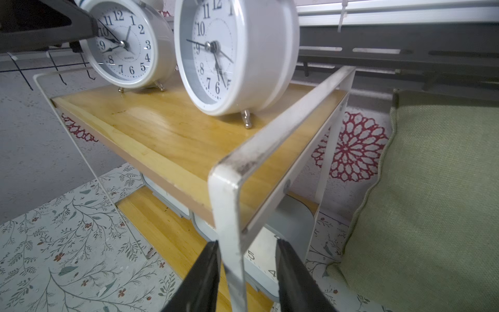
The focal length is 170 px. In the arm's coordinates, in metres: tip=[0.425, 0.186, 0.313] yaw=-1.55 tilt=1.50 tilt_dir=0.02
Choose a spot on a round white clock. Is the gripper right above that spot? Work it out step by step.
Round white clock: at (238, 38)
Spot straight below the gripper: (248, 252)
Error right in the image ~ -0.003 m
Error up in the image ~ 0.046 m
Image right, in the arm's axes = (cos(yaw), sin(yaw)) = (cos(-1.55), sin(-1.55)) = (0.021, -1.000)
Image up, in the arm's axes = (-sin(yaw), cos(yaw)) = (1.000, 0.021)
Move = error right * image right + error up * image up = -0.003 * (0.021, -1.000) + 0.046 * (1.000, 0.021) = (0.046, 0.004) m
Target = tip + move = (0.425, 0.186) + (0.046, 0.004) = (0.471, 0.190) m
Distance to move = sqrt(0.046**2 + 0.004**2) = 0.046 m
Lined up (within 0.02 m)? 0.046 >= 0.02, so no
